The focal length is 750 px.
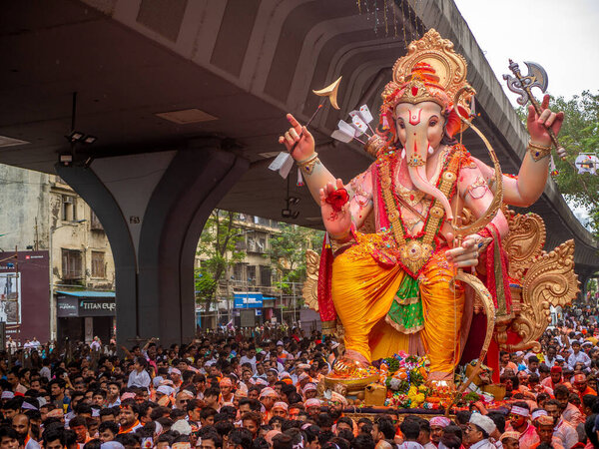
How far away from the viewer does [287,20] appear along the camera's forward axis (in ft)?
34.9

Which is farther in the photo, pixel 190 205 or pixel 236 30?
pixel 190 205

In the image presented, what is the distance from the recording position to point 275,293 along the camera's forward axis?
152ft

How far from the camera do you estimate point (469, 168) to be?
7930mm

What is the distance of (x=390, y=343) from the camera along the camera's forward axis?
25.4ft

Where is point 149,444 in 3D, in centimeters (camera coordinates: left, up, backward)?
(122, -179, -609)

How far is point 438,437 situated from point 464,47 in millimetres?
9585

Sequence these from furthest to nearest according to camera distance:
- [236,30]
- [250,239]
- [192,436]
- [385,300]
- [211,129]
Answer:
[250,239] → [211,129] → [236,30] → [385,300] → [192,436]

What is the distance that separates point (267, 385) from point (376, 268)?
7.51ft

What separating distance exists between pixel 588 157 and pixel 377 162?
11763 mm

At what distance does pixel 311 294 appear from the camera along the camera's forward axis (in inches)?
335

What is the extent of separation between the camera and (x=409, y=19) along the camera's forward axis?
36.5 feet

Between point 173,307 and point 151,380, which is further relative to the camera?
point 173,307

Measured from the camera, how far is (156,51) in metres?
8.88

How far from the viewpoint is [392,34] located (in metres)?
11.9

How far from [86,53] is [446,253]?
4929mm

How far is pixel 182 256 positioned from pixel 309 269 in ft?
23.3

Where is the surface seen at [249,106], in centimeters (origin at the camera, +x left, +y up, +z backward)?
(78, 182, -1159)

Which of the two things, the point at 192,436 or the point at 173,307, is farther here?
the point at 173,307

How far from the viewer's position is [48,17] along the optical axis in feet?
25.3

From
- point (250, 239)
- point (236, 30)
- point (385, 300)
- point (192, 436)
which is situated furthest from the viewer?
point (250, 239)

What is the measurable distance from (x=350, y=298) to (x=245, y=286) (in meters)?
36.4

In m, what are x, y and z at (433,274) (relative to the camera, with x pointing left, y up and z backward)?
(-1.32, -0.50, -7.38)
